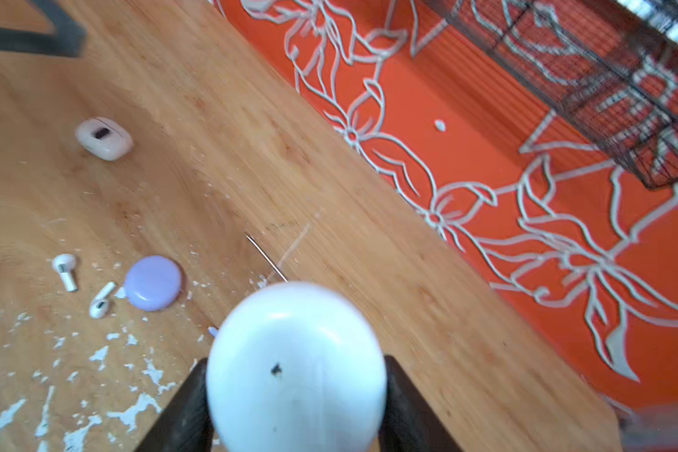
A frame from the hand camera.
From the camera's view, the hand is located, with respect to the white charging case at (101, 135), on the right.
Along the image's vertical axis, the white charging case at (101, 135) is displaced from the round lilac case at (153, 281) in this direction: up.
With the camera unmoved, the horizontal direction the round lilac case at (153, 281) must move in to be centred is right.
